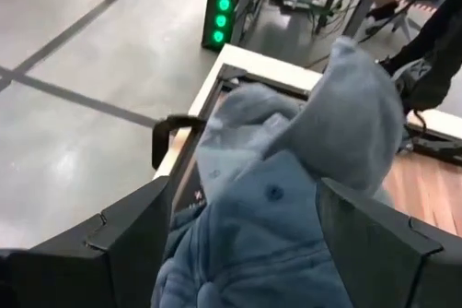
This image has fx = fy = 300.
### Robot, is the blue cloth at pixel (280, 148) under 20 centimetres from your finger tips?
Yes.

